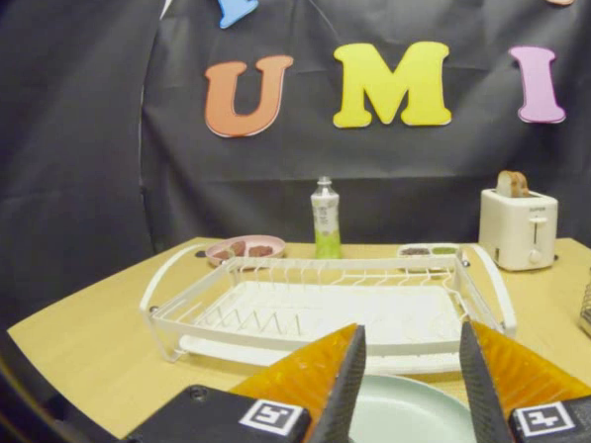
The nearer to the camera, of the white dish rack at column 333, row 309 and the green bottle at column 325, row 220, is the white dish rack.
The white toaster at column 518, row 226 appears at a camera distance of 51.1 cm.
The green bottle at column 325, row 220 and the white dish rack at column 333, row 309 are 27.0 cm apart.
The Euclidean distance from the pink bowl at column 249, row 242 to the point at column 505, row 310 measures 70.0 cm.
